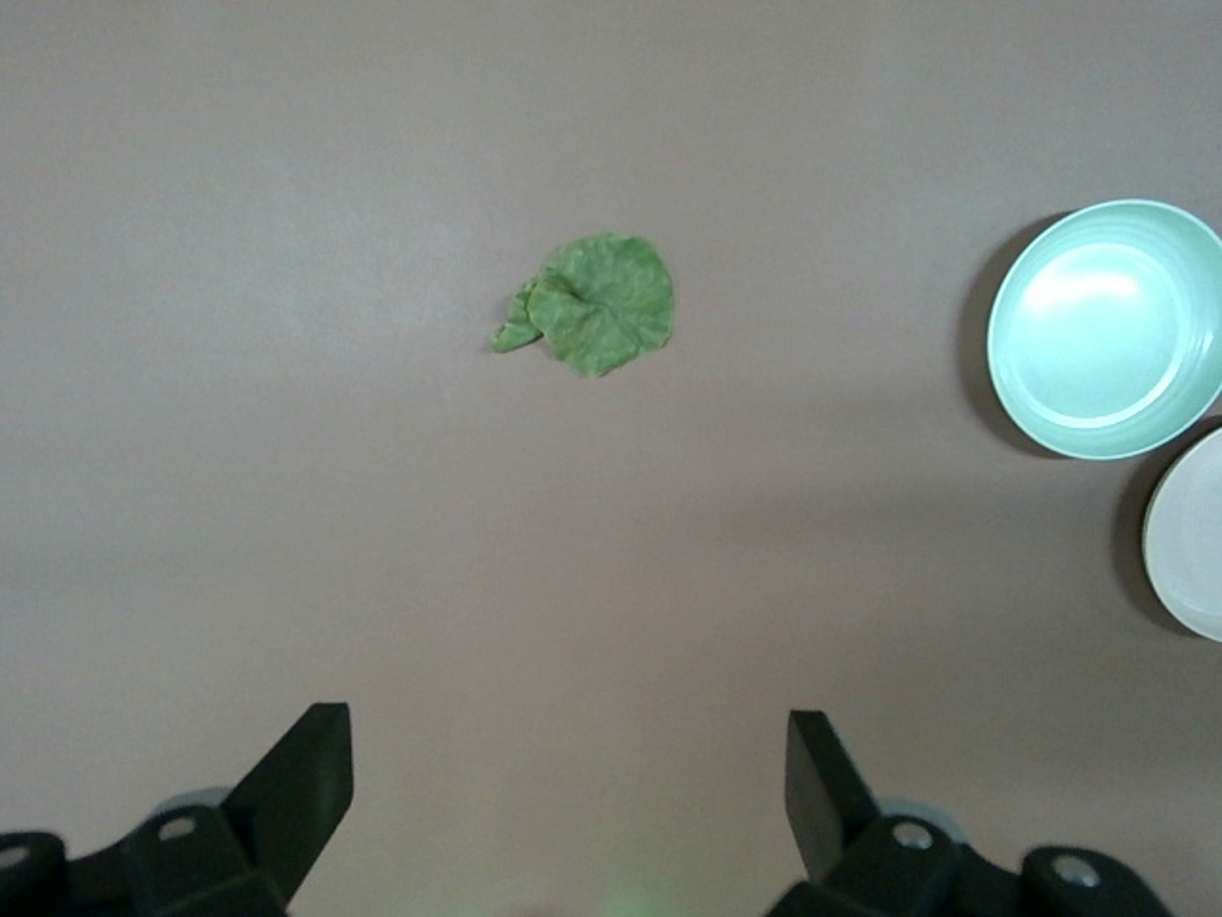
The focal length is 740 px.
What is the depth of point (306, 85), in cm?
55.6
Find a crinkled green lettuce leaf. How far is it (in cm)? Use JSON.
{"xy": [600, 300], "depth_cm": 58.2}
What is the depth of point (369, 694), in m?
0.650
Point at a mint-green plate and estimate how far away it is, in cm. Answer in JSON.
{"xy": [1104, 325], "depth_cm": 58.4}
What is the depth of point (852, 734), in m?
0.657
